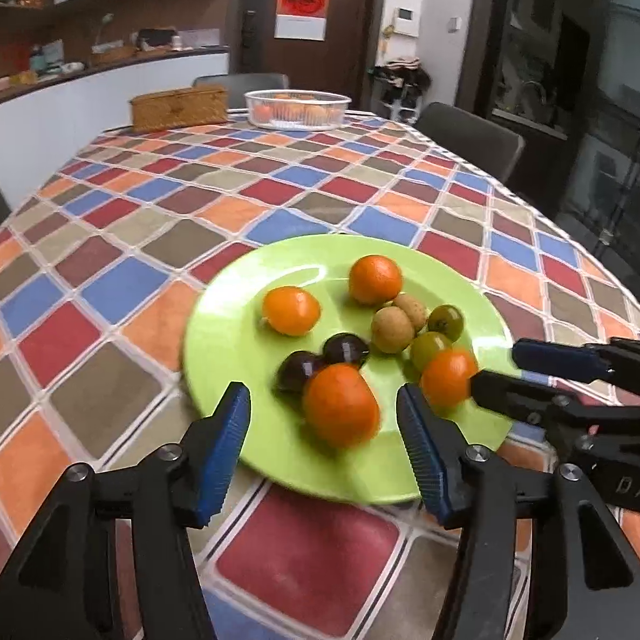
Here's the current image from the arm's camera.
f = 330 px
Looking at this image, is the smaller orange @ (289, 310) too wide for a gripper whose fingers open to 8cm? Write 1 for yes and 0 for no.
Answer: 0
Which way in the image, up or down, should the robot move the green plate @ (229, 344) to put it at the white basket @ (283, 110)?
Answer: Up
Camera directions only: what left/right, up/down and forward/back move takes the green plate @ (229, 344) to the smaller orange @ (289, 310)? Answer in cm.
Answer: Right by 3.6cm, up by 2.0cm, forward by 0.7cm
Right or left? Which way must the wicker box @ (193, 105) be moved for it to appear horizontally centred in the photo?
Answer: Right
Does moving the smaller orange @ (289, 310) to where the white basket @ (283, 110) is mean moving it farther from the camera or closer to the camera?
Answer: Farther
